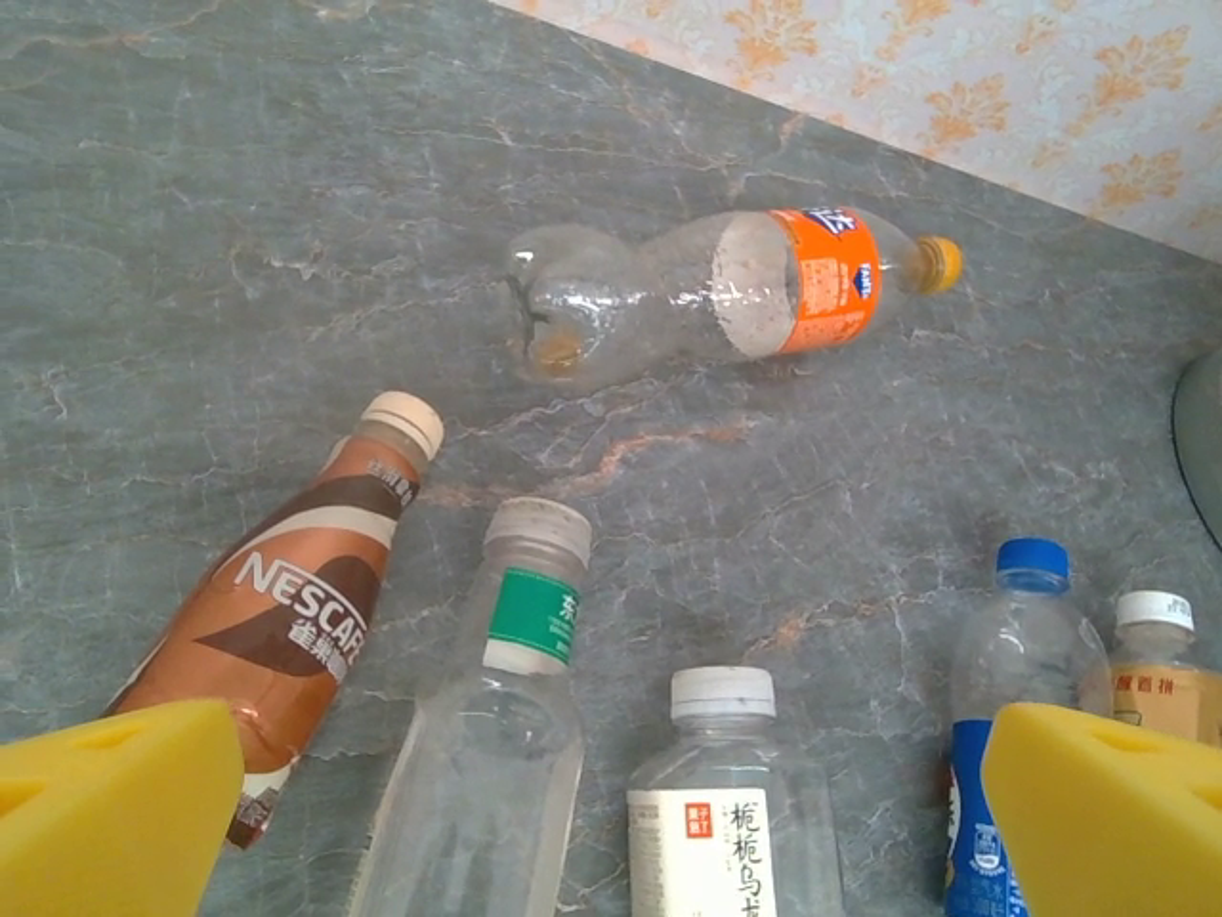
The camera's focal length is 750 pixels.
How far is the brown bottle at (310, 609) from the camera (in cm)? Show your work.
Real span: about 5.2 cm
Endpoints: (229, 550), (360, 645)
Apparent span = sqrt((360 - 229)^2 + (645 - 550)^2) = 162 px
Depth = focal length * real span / apparent span = 750 * 5.2 / 162 = 24.1 cm
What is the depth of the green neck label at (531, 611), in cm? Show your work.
Real span: about 2.9 cm
Endpoints: (498, 600), (574, 626)
Apparent span = sqrt((574 - 498)^2 + (626 - 600)^2) = 80 px
Depth = focal length * real span / apparent span = 750 * 2.9 / 80 = 27.2 cm
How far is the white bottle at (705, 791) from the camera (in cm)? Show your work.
Real span: about 7.3 cm
Endpoints: (629, 791), (827, 791)
Apparent span = 827 - 629 = 198 px
Depth = focal length * real span / apparent span = 750 * 7.3 / 198 = 27.7 cm
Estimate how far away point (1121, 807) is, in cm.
7.1
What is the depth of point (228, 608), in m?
0.224
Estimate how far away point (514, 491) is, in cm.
32.9
